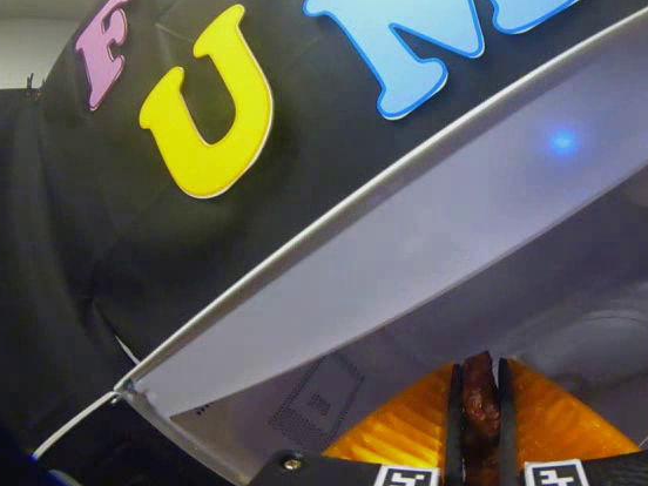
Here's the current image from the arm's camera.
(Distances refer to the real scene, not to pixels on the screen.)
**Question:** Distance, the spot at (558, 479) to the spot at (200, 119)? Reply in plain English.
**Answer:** From the spot at (558, 479) to the spot at (200, 119) it is 717 mm.

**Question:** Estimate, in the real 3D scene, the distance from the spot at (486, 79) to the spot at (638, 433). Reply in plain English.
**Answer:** The 3D distance between the spot at (486, 79) and the spot at (638, 433) comes to 467 mm.

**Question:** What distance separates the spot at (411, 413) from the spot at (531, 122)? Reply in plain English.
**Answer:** As the crow flies, the spot at (411, 413) to the spot at (531, 122) is 98 mm.

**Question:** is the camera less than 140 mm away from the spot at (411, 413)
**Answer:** Yep.

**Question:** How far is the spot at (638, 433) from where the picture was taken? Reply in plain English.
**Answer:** The depth of the spot at (638, 433) is 139 mm.

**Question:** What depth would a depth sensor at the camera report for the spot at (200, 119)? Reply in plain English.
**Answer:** The image puts the spot at (200, 119) at a depth of 644 mm.

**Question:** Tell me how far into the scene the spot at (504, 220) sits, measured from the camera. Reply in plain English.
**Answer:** The z-distance from the camera to the spot at (504, 220) is 74 mm.

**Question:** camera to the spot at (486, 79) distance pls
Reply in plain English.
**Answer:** The spot at (486, 79) lies at roughly 413 mm from the camera.

